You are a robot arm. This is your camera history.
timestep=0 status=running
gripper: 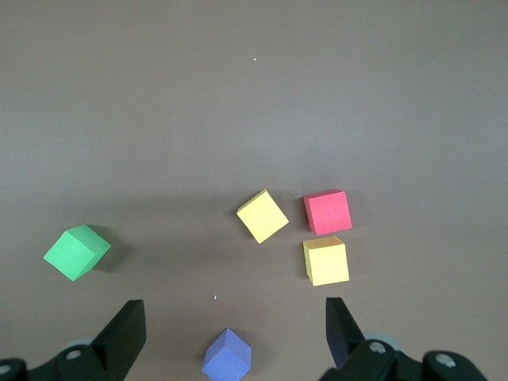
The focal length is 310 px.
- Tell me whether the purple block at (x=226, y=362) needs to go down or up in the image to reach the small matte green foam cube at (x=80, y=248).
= up
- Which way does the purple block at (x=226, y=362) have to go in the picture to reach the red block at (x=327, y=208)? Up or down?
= up
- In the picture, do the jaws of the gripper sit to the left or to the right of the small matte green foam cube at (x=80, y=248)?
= right
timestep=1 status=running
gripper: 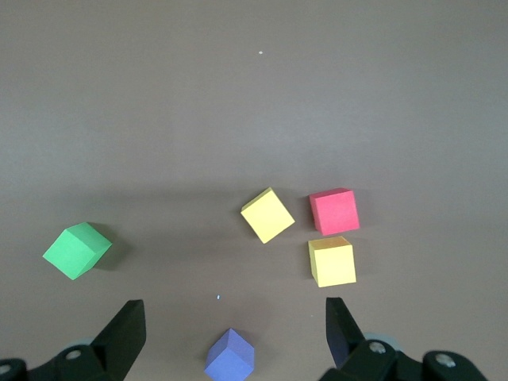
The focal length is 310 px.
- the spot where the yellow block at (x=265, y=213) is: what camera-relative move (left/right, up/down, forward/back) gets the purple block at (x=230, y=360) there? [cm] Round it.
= 6 to the right, then 24 up, then 3 back
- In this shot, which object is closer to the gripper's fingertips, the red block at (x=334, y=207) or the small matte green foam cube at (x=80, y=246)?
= red block
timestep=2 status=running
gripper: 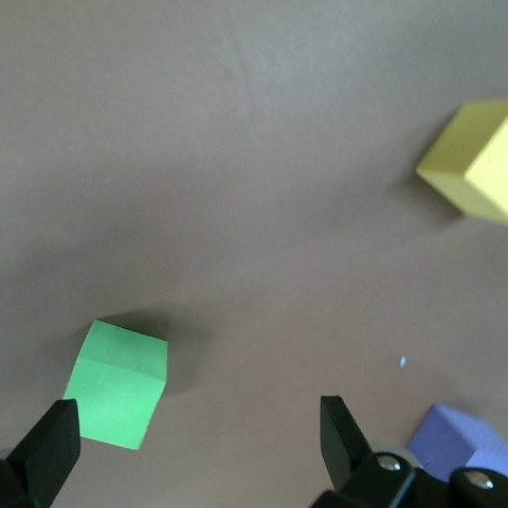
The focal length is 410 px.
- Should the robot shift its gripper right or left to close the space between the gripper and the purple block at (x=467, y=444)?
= right
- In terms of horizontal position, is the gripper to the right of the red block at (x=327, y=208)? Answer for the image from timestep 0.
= No.
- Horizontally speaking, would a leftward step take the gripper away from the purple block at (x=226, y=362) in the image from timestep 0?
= No.
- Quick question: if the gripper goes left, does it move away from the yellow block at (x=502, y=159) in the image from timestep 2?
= Yes.
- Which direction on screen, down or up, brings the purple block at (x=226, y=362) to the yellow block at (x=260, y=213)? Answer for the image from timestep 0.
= up
